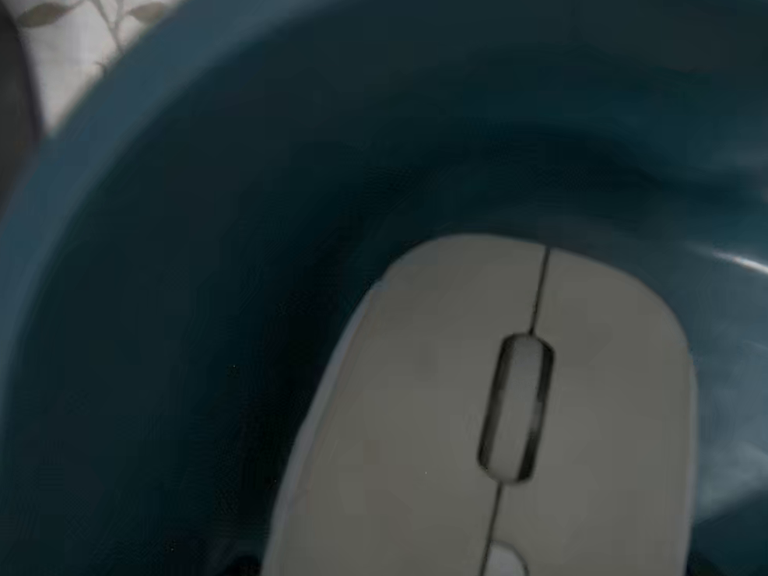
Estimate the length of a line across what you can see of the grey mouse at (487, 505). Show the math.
Actual size ≈ 5.8 cm
Edges: (284, 478), (688, 532)
Size in pixels = √((688 − 284)² + (532 − 478)²) = 408 px
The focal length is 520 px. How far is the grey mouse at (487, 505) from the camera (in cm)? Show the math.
Distance = focal length × actual size / size in pixels = 520 × 5.8 / 408 = 7.4 cm
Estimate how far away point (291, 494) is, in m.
0.074
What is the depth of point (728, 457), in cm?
10.1
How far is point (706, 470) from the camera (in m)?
0.101
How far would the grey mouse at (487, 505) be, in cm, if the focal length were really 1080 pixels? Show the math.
Distance = focal length × actual size / size in pixels = 1080 × 5.8 / 408 = 15.4 cm
